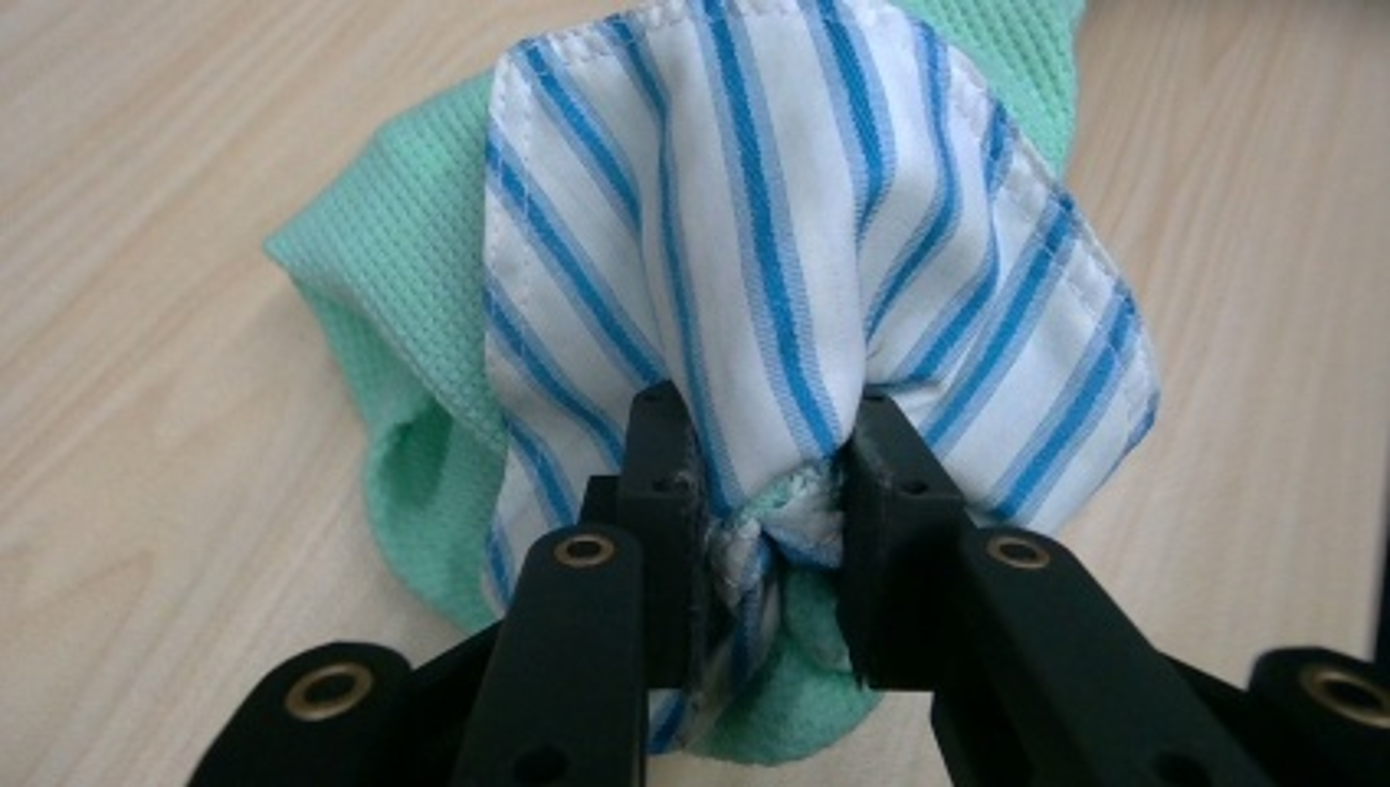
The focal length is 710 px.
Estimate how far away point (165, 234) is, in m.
0.165
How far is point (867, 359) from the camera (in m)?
0.090
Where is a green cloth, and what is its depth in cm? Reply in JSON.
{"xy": [378, 250], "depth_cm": 11.0}
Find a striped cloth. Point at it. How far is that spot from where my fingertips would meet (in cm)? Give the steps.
Where the fingertips would meet: pixel (759, 434), depth ~ 11.2 cm
Striped cloth: pixel (788, 234), depth ~ 8.3 cm
Forward = object depth - fingertip depth = 8.3 - 11.2 = -2.9 cm
Right of the fingertips ~ 0.1 cm
Down from the fingertips ~ -2.5 cm
Distance = sqrt(forward**2 + right**2 + down**2) = sqrt((-2.9)**2 + 0.1**2 + (-2.5)**2) = 3.8 cm
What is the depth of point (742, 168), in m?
0.085
